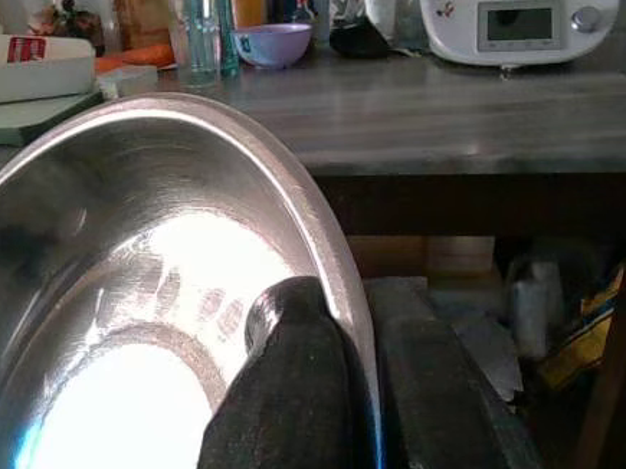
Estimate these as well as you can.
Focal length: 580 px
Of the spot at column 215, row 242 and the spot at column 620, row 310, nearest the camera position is the spot at column 215, row 242.
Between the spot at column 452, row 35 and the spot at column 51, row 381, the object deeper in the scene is the spot at column 452, row 35.
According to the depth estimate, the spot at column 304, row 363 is 7 centimeters from the camera.
